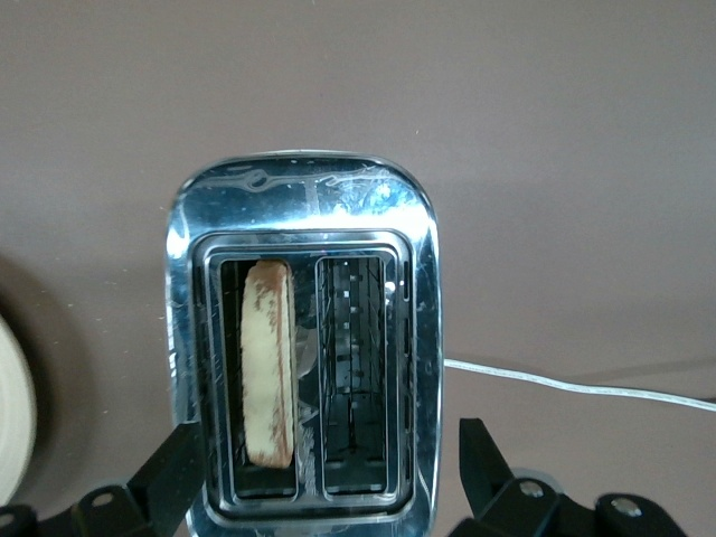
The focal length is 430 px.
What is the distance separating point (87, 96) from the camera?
384mm

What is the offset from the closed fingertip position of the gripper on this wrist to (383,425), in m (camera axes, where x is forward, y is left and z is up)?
(0.101, -0.025, -0.035)

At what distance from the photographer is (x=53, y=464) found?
16.65 inches

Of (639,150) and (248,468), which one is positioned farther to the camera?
(639,150)

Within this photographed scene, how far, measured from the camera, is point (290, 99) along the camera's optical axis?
15.41 inches

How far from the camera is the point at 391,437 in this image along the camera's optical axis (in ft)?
0.828

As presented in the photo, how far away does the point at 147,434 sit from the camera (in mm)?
423

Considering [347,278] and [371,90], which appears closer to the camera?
[347,278]

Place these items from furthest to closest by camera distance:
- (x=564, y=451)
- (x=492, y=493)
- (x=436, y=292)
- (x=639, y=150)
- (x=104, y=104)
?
(x=564, y=451) → (x=639, y=150) → (x=104, y=104) → (x=436, y=292) → (x=492, y=493)

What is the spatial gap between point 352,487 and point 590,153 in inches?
14.21

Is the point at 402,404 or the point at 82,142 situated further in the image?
the point at 82,142

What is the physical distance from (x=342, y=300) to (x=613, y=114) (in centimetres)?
33.4

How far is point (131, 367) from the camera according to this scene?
415 millimetres

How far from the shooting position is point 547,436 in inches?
17.33

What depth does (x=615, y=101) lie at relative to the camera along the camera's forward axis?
0.404 m

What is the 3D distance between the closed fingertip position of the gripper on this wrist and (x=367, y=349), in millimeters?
101

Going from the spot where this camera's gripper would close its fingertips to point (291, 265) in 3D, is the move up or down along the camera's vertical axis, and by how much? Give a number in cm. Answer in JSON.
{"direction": "up", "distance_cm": 6.2}

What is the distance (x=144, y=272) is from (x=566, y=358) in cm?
41.9

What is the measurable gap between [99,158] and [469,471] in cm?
40.8

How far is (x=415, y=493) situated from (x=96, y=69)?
0.429 metres

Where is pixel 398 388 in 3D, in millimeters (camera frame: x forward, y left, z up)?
(248, -22, -68)

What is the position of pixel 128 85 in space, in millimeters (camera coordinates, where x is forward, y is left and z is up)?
(384, 208, 166)

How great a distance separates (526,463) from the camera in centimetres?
44.3

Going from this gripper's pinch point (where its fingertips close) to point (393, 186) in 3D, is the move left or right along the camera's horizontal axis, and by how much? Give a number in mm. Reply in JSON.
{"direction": "right", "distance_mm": 28}

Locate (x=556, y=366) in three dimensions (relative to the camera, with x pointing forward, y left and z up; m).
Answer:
(0.432, -0.196, -0.096)

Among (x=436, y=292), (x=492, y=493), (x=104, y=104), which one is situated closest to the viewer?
(x=492, y=493)

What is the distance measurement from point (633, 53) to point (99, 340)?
57.2cm
